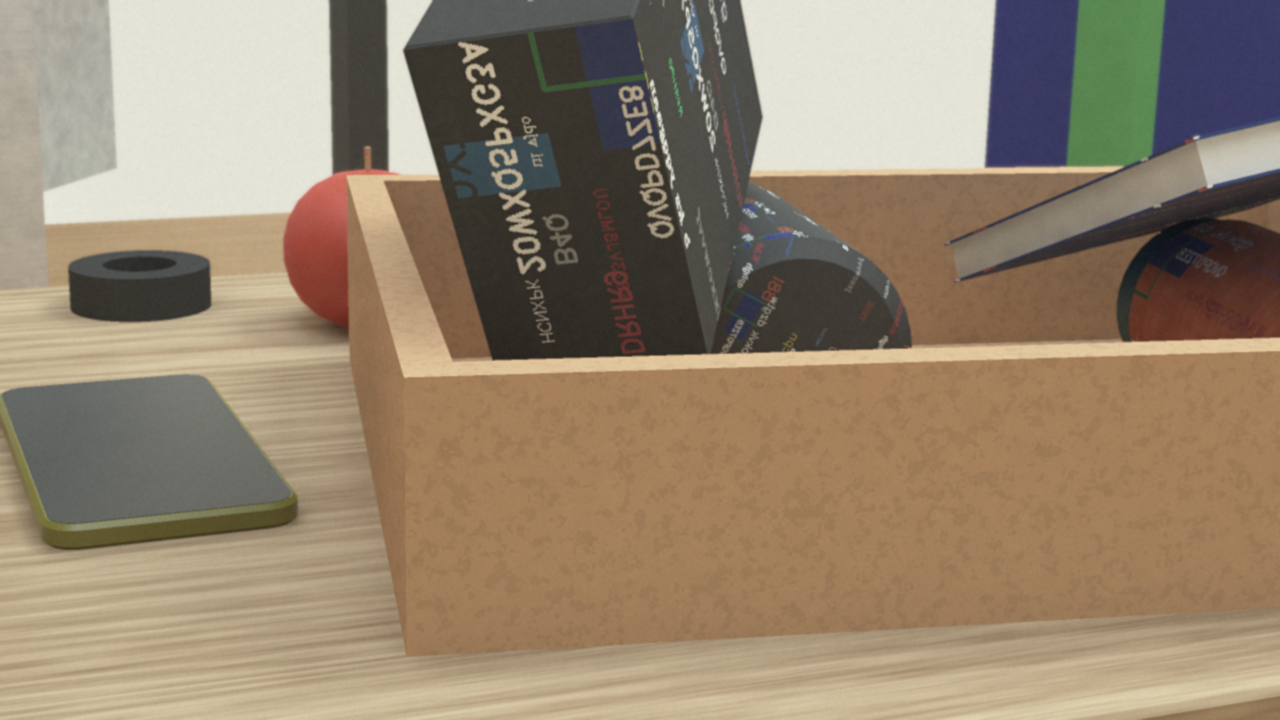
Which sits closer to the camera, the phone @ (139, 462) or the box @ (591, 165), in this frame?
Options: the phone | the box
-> the box
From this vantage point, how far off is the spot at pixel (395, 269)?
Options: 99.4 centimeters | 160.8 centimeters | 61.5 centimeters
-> 61.5 centimeters
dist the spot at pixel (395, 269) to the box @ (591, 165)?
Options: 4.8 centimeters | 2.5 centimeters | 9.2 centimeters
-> 9.2 centimeters
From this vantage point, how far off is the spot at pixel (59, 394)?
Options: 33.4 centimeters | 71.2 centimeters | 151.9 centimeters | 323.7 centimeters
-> 71.2 centimeters
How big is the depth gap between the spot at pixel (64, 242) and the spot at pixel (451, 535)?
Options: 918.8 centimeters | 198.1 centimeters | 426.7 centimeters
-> 426.7 centimeters
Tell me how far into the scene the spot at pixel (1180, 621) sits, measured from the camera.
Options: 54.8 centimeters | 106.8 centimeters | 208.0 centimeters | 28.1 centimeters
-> 54.8 centimeters
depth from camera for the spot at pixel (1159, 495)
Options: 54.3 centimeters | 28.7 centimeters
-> 54.3 centimeters
